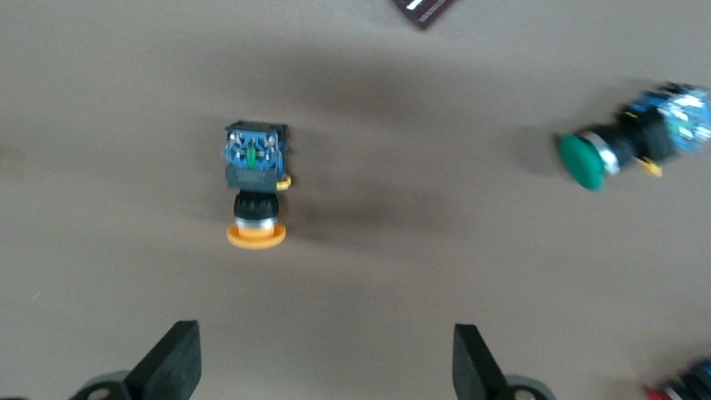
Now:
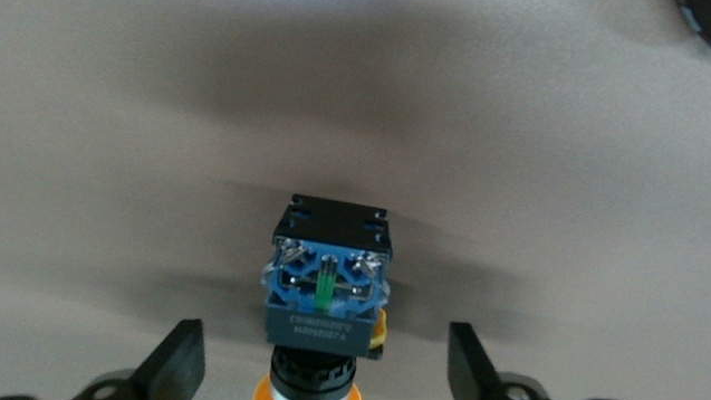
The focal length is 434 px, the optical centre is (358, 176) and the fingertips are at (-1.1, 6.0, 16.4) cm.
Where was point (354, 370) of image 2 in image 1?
[277, 206]
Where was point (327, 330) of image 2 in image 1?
[254, 177]
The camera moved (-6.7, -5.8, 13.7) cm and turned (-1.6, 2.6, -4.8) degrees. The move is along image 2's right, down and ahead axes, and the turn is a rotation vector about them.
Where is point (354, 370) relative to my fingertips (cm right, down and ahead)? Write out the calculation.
Same point in image 1: (277, 206)
Lens distortion: small
Corrected for the turn = (277, 206) rotated by (1.6, -2.6, 4.8) degrees = (255, 186)
Parallax in y = 186 - 370 = -184 px
Pixels from centre = 186 - 176 = 10 px
Depth = (focal length · move down - pixels from centre · move ahead) / parallax = (434 · (-5.8) - 10 · 13.7) / (-184) = (-2517.2 - 137) / (-184) = -2654.2 / (-184) = 14.4 cm
Right of the camera = (x - centre x) · depth / focal length = (354 - 358) · 14.4 / 434 = -0.1 cm
Down from the camera = (y - centre y) · depth / focal length = (370 - 176) · 14.4 / 434 = 6.4 cm
From the fingertips = (right, down, depth) - fingertips = (-0.1, 6.4, 14.4) - (-1.1, 6.0, 16.4) = (1.0, 0.4, -2.0) cm
Would closing now pinch that exact spot? yes
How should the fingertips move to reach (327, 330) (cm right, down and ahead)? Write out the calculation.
Same point in image 1: (254, 177)
Lens distortion: small
Corrected for the turn = (254, 177) rotated by (1.6, -2.6, 4.8) degrees = (234, 155)
Parallax in y = 155 - 330 = -175 px
Pixels from centre = 155 - 176 = -21 px
Depth = (focal length · move down - pixels from centre · move ahead) / parallax = (434 · (-5.8) - (-21) · 13.7) / (-175) = (-2517.2 - (-287.7)) / (-175) = -2229.5 / (-175) = 12.7 cm
Right of the camera = (x - centre x) · depth / focal length = (327 - 358) · 12.7 / 434 = -0.9 cm
Down from the camera = (y - centre y) · depth / focal length = (330 - 176) · 12.7 / 434 = 4.5 cm
From the fingertips = (right, down, depth) - fingertips = (-0.9, 4.5, 12.7) - (-1.1, 6.0, 16.4) = (0.2, -1.5, -3.7) cm
Would closing now pinch that exact spot? no
